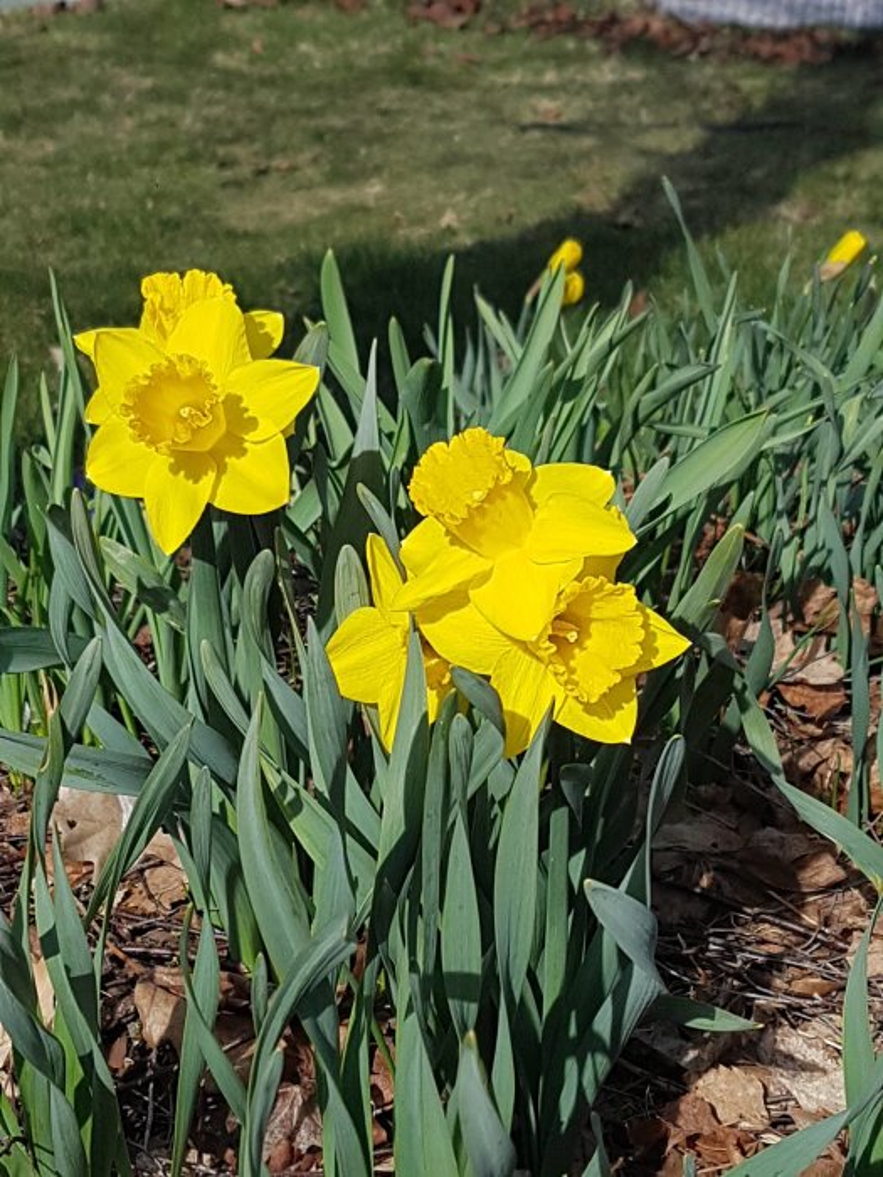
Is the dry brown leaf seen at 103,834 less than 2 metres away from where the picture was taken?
yes
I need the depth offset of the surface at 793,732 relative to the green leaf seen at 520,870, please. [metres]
0.384 metres
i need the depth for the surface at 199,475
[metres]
0.851 metres
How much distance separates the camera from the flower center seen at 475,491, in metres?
0.768 metres
